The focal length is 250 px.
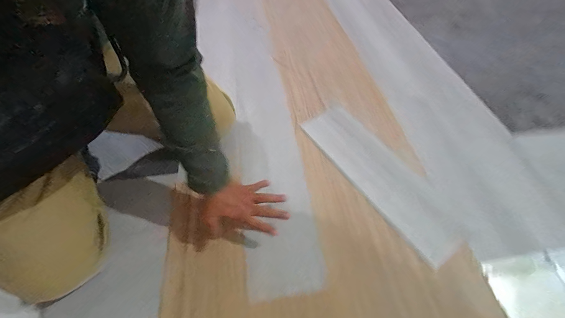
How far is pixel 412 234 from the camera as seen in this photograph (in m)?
0.528

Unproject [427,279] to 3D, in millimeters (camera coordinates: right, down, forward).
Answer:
(271, 225, 476)

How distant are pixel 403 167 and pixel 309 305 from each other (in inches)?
14.87

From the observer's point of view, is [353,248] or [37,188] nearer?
[37,188]

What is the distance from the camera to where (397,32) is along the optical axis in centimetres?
109.1

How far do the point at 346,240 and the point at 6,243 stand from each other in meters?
0.549

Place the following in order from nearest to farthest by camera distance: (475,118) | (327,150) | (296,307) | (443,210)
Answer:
1. (296,307)
2. (443,210)
3. (327,150)
4. (475,118)

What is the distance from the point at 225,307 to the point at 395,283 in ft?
1.035

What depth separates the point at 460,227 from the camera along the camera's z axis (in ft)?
1.738

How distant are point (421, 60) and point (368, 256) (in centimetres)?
79.3

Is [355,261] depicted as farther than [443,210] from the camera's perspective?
No

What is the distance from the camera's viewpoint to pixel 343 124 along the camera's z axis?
2.314ft

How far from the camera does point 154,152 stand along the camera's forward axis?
0.640 meters

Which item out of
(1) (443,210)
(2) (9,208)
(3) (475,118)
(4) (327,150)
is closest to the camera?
(2) (9,208)

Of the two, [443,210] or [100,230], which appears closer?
[100,230]

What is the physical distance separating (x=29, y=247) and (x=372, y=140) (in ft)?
2.318

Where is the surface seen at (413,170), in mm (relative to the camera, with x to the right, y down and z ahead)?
(320, 28, 621)

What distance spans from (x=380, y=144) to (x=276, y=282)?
422 millimetres

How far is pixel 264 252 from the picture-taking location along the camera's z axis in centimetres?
51.1

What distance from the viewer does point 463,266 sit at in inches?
19.30

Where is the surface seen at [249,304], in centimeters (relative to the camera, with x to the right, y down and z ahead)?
(-6.1, 26.7, 46.8)

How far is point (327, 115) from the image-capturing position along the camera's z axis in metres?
0.734

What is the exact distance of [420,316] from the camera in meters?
0.439
